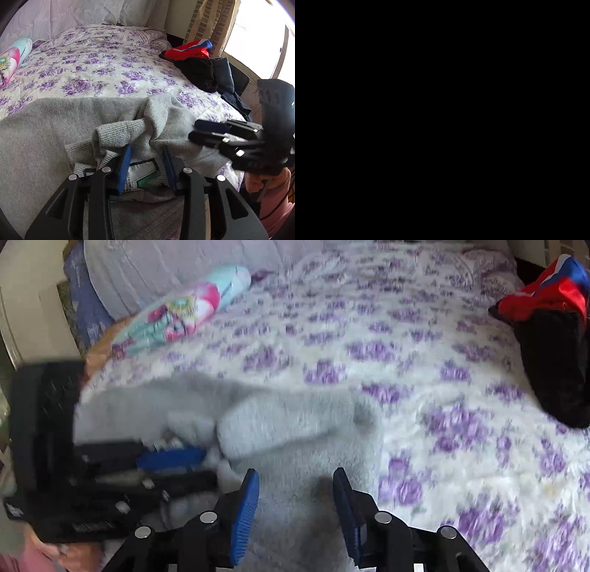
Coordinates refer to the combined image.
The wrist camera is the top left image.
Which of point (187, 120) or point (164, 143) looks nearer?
point (164, 143)

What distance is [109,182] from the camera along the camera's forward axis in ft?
0.216

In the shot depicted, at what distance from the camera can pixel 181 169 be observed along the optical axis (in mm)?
79

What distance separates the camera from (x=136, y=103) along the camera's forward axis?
17.2cm

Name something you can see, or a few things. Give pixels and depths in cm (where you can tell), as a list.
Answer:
- white sewn-in label (142,171): 10.9 cm
- bunched ribbed waistband (119,133): 10.8 cm
- bed (101,65): 30.8 cm
- pink sleeve (277,212)

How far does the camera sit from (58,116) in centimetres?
12.6

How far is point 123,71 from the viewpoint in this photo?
0.307m

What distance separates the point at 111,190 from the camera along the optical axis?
61 millimetres

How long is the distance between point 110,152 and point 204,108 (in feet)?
0.899

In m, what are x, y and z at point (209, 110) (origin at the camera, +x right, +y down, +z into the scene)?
(0.177, -0.032, 0.284)

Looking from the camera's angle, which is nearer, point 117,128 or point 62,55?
point 117,128

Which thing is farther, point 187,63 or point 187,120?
point 187,63

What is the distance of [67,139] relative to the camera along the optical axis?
0.115 metres

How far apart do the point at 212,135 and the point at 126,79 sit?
9.30 inches

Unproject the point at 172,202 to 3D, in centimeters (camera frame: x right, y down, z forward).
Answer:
(3.0, 9.3, 10.3)

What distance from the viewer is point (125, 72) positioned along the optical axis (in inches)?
11.99

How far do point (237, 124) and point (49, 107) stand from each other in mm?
296

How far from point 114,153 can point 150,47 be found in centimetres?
80.1
